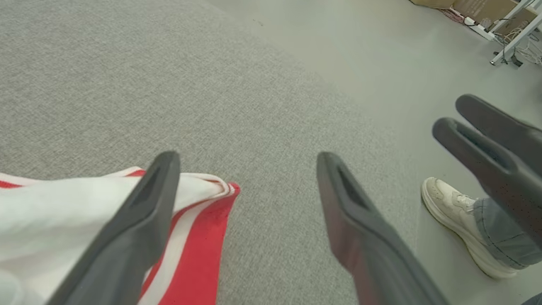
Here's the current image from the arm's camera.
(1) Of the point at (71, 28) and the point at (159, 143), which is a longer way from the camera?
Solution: I think the point at (71, 28).
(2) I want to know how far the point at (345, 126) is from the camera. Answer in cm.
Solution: Approximately 32.9 centimetres.
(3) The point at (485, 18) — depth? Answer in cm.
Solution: The depth is 235.7 centimetres.
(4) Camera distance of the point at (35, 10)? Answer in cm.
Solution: Roughly 26.1 centimetres from the viewpoint.
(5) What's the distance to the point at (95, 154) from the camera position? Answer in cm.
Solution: 19.9 centimetres or so.
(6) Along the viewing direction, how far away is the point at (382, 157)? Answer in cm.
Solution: Maybe 32.2 centimetres.
